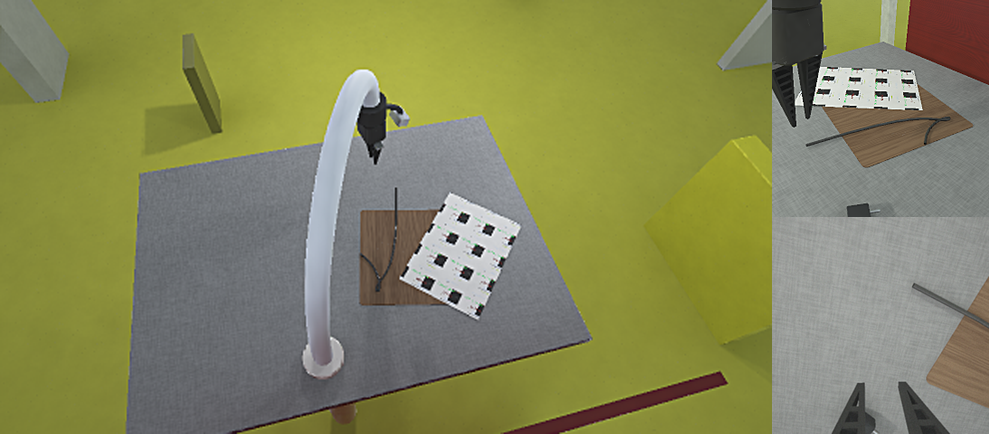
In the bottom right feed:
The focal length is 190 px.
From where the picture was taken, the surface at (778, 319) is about 208 mm away.
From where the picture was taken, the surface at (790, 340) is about 217 mm away.
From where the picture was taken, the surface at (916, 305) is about 216 mm away.
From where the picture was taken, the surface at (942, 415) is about 264 mm away.
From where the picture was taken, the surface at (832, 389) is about 240 mm away.
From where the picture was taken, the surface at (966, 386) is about 250 mm away.
